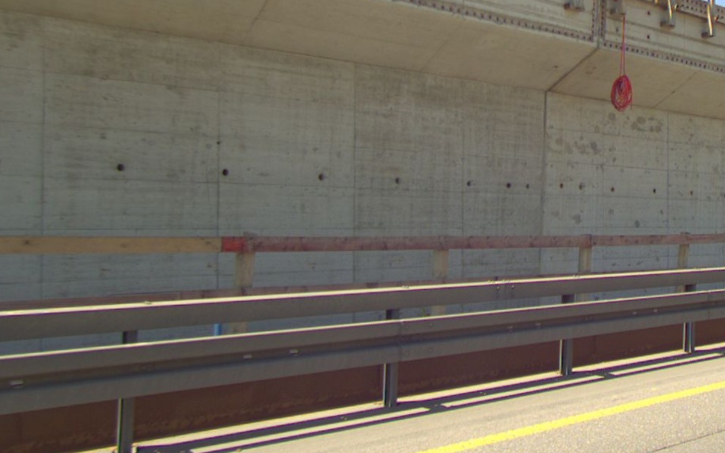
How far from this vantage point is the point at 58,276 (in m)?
8.46

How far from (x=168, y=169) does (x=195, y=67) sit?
114 centimetres

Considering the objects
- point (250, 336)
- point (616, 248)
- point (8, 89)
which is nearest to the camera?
point (8, 89)

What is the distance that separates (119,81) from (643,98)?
842 cm

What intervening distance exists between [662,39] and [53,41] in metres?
8.48

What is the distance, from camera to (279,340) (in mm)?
9661

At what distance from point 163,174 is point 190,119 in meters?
0.66

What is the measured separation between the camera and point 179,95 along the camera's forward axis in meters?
9.05

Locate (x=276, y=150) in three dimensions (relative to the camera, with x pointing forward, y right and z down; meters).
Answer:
(9.62, -0.98, -0.87)

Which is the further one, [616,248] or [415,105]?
[616,248]

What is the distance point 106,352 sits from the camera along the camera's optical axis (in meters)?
8.67

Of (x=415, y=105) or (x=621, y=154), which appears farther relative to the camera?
(x=621, y=154)

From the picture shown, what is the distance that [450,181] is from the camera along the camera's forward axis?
10917 millimetres

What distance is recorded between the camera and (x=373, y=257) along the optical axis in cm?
1032

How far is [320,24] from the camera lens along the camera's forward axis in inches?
368

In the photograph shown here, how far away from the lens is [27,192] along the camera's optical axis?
8.32 m

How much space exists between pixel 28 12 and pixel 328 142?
11.3 ft

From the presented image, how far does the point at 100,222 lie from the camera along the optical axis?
8.66 m

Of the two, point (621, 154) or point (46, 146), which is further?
point (621, 154)

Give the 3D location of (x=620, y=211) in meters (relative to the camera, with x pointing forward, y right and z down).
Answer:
(12.73, 4.34, -0.23)

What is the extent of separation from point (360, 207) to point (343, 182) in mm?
399

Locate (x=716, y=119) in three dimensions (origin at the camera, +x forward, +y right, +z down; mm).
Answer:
(14127, 6753, -1973)

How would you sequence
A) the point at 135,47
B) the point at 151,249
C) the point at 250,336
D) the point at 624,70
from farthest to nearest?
the point at 624,70 > the point at 250,336 > the point at 135,47 > the point at 151,249
